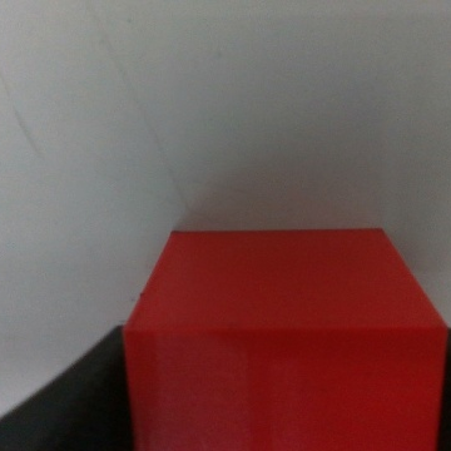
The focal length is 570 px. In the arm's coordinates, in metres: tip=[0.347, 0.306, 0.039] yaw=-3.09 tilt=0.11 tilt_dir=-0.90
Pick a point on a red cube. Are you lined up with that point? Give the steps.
Red cube: at (287, 330)
Going straight down, the gripper lands at: (278, 375)
Offset right in the image ≈ 0.001 m
Offset up in the image ≈ 0.021 m
Image right, in the arm's axes = (cos(yaw), sin(yaw)) = (cos(-3.09), sin(-3.09)) = (-0.999, -0.052)
Image up, in the arm's axes = (-sin(yaw), cos(yaw)) = (0.052, -0.999)
Move = offset right · image right + offset up · image up = 0.001 · (-0.999, -0.052) + 0.021 · (0.052, -0.999) = (0.000, -0.021) m
Target = tip + move = (0.347, 0.306) + (0.000, -0.021) = (0.347, 0.285) m
Distance to move = √(0.000² + (-0.021)²) = 0.021 m
Lined up (within 0.02 m)? 0.021 ≥ 0.02, so no
